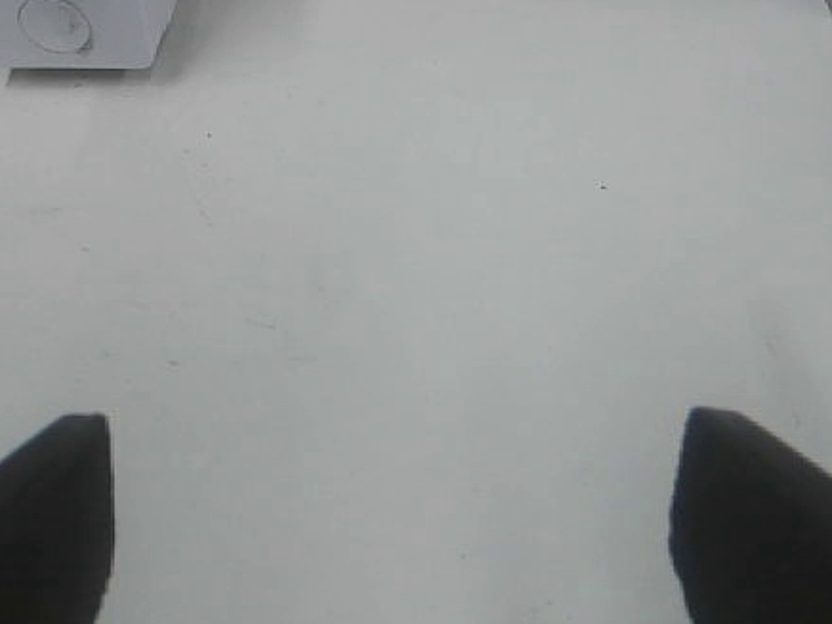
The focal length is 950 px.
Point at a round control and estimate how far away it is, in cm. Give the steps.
Pixel: (54, 21)
Edges: (20, 24), (90, 24)
Span in the image = 90 − 20 = 70 px
Real span ≈ 3.6 cm
Distance from the camera = focal length × real span ÷ span in the image = 950 × 3.6 ÷ 70 = 48.9 cm
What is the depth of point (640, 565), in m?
0.362
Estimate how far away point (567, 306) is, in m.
0.439
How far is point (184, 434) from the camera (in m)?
0.396
